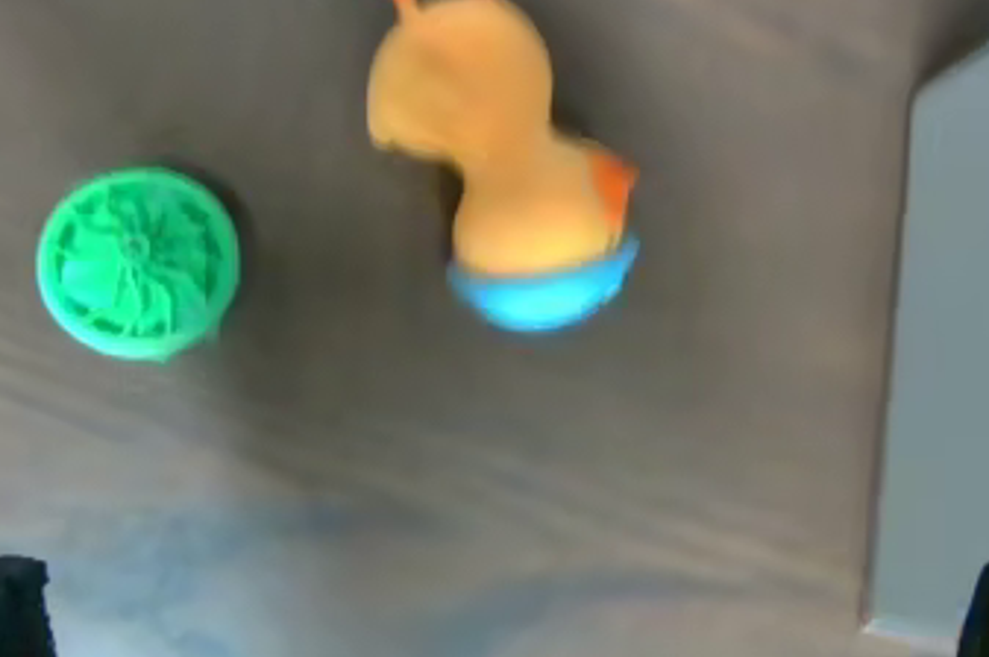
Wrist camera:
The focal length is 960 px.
range to the orange duck toy at (465, 65) from gripper tips:
7.4 in
range to the green round toy at (139, 244) from gripper tips:
7.4 in
